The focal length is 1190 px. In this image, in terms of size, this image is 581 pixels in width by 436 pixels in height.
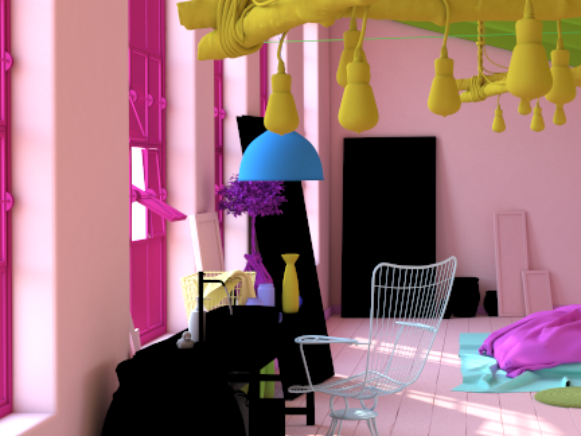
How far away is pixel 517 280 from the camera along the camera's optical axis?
14.4m

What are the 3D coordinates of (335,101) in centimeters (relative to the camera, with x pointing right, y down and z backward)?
(56, -145, -1483)

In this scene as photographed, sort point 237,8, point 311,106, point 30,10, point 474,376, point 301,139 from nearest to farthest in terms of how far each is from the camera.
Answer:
point 237,8 → point 30,10 → point 301,139 → point 474,376 → point 311,106

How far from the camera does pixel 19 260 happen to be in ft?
17.2

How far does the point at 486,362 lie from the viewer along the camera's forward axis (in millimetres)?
10868

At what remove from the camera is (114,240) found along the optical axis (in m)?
6.05

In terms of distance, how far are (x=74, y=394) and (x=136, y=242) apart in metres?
1.84

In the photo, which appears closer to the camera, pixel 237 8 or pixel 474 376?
pixel 237 8

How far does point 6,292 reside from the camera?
5227mm

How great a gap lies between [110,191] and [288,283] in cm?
220

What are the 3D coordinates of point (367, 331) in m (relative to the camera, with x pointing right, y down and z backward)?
(0.86, 1.25, -13.19)

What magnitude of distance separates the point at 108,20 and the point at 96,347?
62.6 inches

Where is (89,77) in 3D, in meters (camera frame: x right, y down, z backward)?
(-0.94, -0.66, -5.64)

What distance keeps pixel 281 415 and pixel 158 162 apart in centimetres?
180

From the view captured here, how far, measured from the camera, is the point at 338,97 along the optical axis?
14826 millimetres

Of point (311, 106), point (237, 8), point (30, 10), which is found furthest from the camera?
point (311, 106)

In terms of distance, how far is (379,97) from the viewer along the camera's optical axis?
1475cm

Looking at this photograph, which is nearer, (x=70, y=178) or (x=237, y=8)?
(x=237, y=8)

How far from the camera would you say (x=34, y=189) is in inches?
206

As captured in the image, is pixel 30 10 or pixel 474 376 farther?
pixel 474 376

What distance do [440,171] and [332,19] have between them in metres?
11.7

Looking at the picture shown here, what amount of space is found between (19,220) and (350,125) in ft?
8.72

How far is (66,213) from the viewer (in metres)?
5.34
